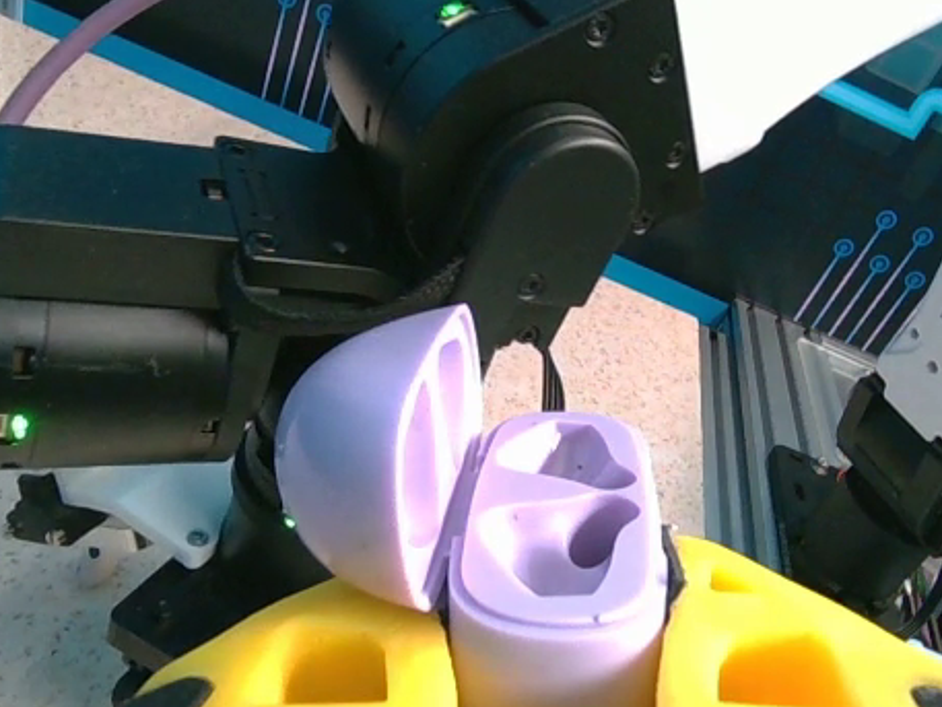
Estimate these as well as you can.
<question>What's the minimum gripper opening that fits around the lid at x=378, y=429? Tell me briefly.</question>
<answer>For the lid at x=378, y=429, the width is 0.8 in.</answer>
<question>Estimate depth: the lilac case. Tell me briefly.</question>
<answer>Measured from the camera, the lilac case is 3.3 in away.</answer>
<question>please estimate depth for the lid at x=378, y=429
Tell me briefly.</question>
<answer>Along the camera's viewing axis, the lid at x=378, y=429 is 3.0 in out.</answer>
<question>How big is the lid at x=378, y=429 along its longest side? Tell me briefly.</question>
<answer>The estimate for the length of the lid at x=378, y=429 is 1.2 in.</answer>
